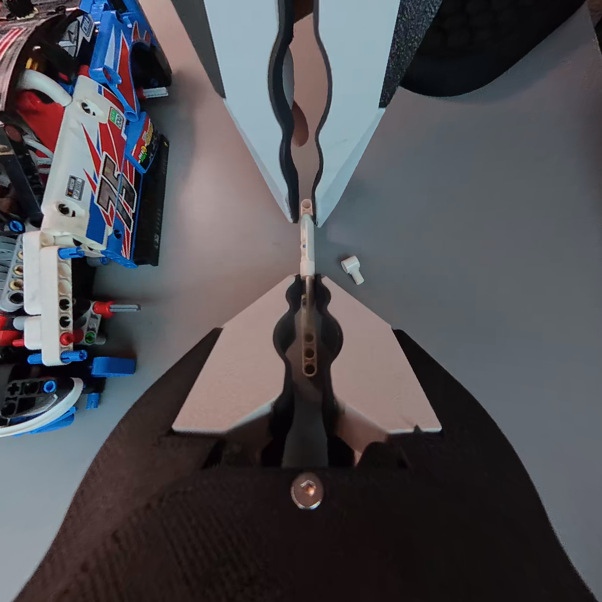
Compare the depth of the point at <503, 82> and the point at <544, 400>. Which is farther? the point at <503, 82>
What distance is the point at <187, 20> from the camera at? around 3.7 inches
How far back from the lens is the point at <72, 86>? around 6.1 inches
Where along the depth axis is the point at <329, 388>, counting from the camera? around 2.9 inches
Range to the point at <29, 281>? around 5.1 inches
